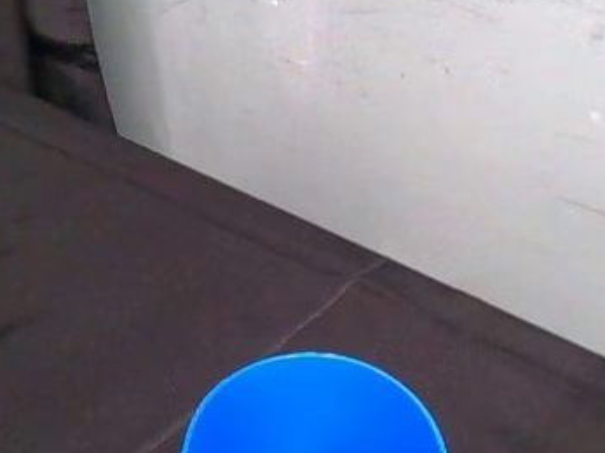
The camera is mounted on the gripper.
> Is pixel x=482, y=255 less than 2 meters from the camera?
yes
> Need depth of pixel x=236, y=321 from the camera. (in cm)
45.2 centimeters
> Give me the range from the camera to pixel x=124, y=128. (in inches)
46.8 inches
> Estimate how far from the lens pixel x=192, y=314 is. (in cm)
45.7 centimeters
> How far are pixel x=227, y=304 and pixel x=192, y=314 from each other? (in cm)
2.6 centimeters
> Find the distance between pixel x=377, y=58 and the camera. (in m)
0.784 meters
